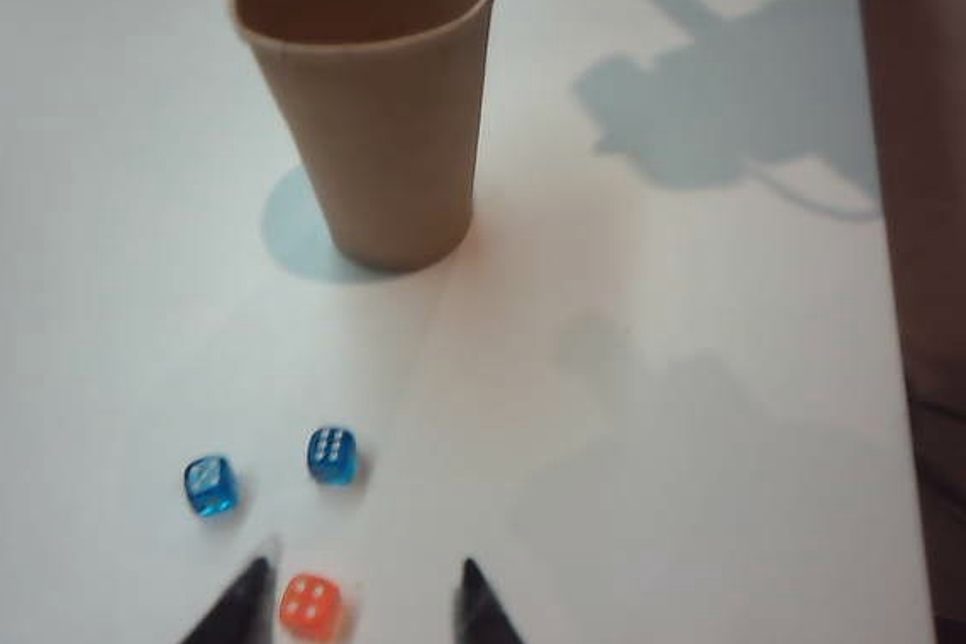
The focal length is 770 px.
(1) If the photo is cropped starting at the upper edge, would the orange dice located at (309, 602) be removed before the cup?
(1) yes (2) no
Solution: (2) no
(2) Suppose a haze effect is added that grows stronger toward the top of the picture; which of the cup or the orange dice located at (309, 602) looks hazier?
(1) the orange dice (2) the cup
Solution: (2) the cup
